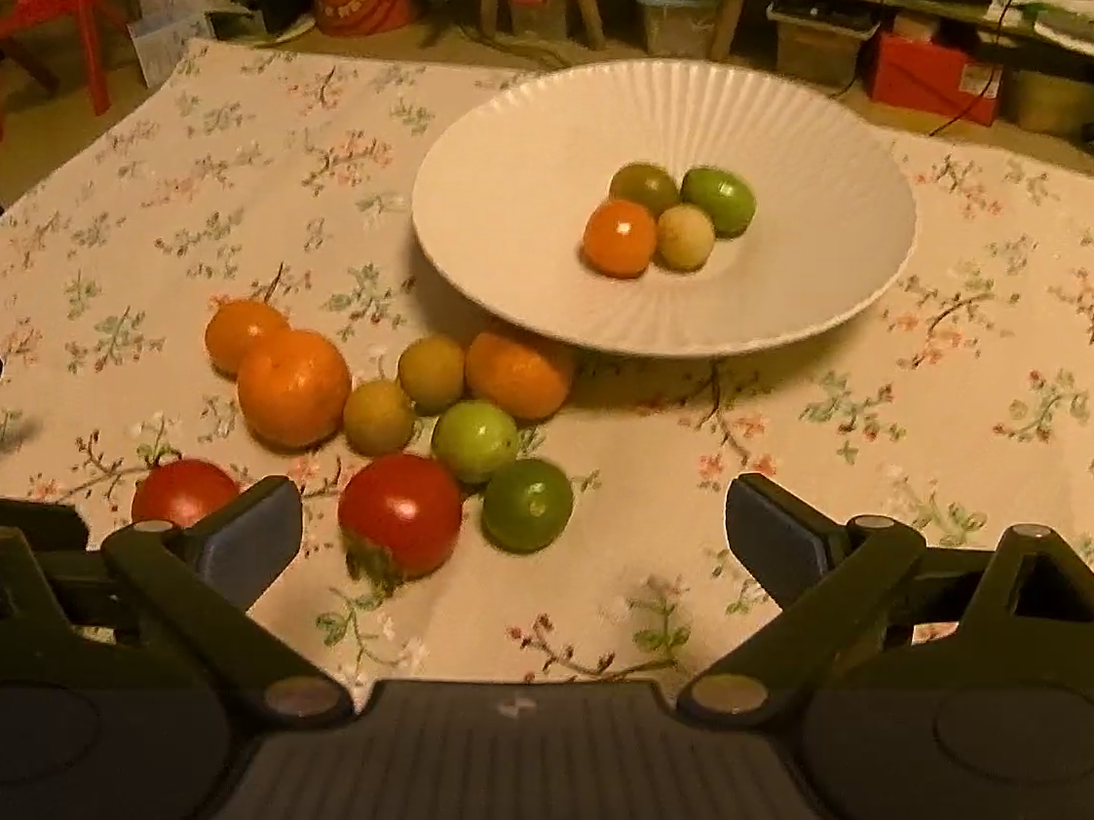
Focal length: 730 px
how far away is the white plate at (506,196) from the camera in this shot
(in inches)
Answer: ~10.1 inches
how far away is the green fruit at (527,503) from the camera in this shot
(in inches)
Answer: ~6.6 inches
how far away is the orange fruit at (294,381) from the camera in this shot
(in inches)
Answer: ~7.6 inches
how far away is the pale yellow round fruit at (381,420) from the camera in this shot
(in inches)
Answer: ~7.7 inches
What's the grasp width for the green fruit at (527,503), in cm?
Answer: ~2.2 centimetres
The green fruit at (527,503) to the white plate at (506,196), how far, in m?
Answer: ~0.125 metres
